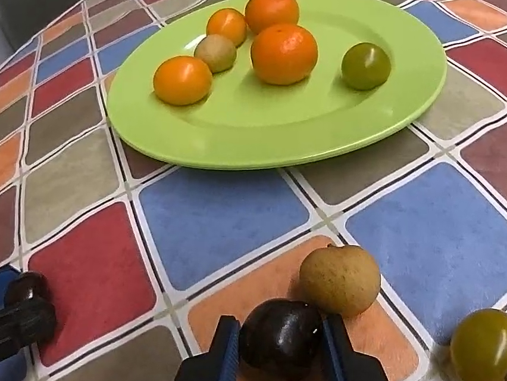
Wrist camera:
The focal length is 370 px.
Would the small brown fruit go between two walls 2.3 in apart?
Yes
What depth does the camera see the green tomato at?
Approximately 4 in
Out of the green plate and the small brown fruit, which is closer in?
The small brown fruit
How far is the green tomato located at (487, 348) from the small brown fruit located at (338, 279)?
Approximately 2 in
